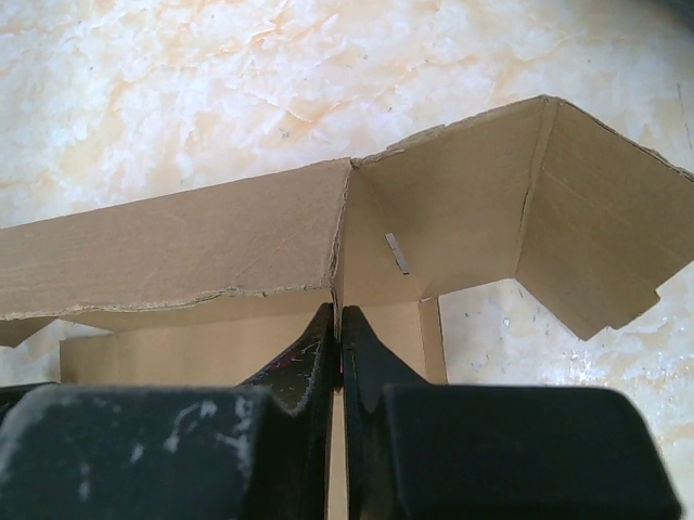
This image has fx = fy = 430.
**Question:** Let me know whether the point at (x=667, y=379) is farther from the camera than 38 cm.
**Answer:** no

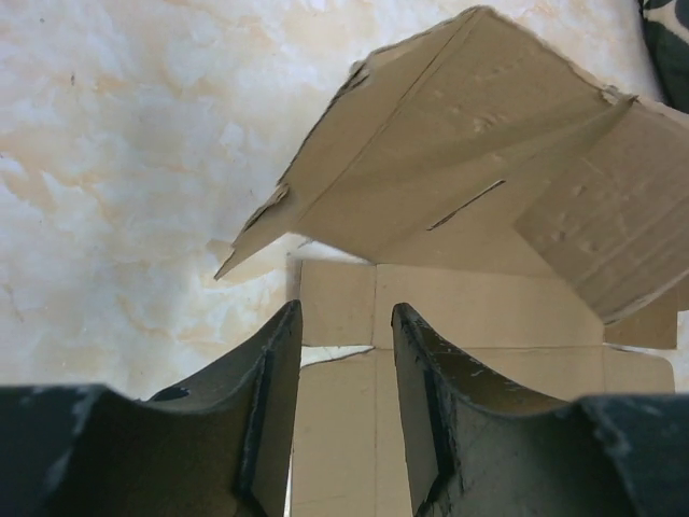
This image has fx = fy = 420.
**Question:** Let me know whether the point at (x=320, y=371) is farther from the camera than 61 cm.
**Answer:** no

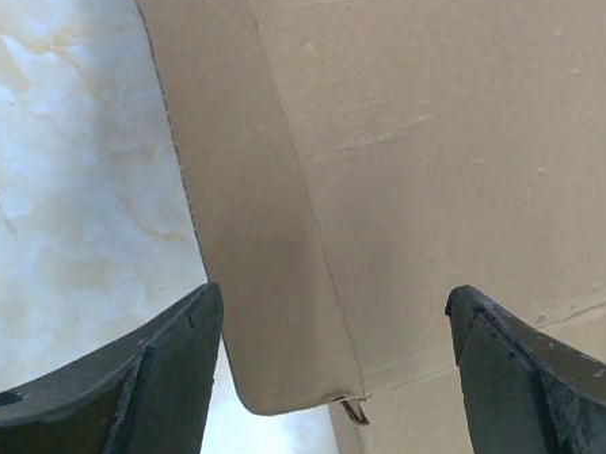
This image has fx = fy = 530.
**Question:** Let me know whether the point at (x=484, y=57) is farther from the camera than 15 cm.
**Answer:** yes

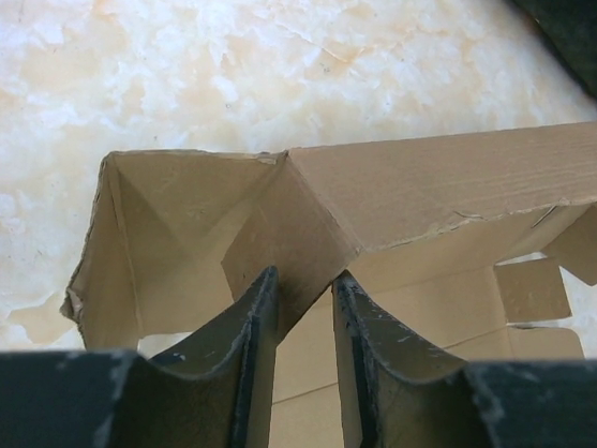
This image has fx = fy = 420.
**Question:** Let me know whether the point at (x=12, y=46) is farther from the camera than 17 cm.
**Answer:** yes

